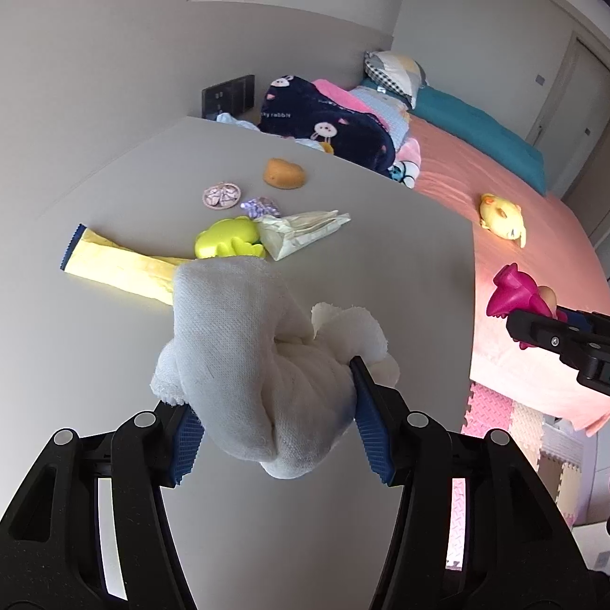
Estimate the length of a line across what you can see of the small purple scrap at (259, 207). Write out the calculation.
Physical size ~ 3.5 cm
Endpoints: (241, 209), (277, 206)
Apparent size = sqrt((277 - 241)**2 + (209 - 206)**2) = 36 px
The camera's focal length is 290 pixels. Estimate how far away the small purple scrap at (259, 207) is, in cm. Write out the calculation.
Depth = focal length * physical size / apparent size = 290 * 3.5 / 36 = 28.2 cm
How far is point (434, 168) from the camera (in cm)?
98.7
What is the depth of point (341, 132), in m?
0.49
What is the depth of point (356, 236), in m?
0.28
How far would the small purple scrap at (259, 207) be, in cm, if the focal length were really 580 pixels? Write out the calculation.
Depth = focal length * physical size / apparent size = 580 * 3.5 / 36 = 56.4 cm
